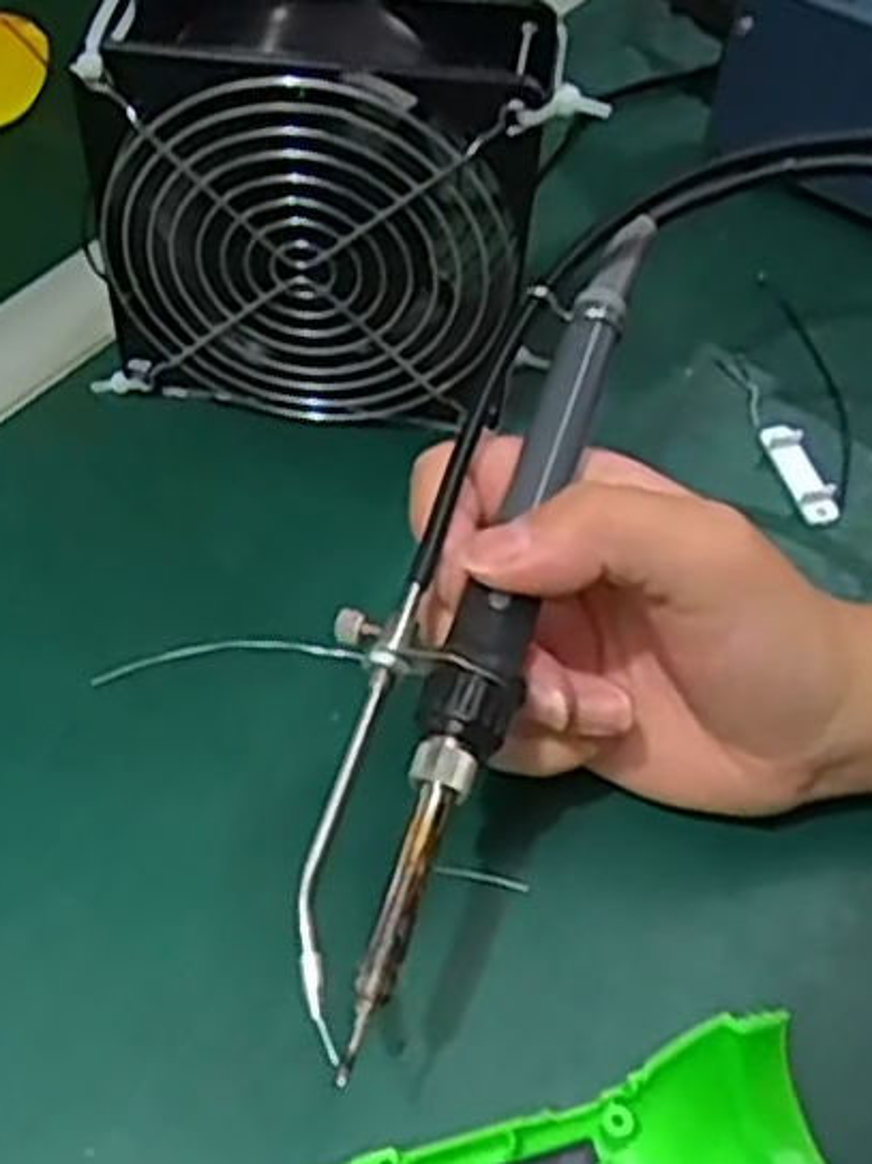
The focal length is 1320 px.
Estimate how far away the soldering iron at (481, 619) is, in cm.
29.5
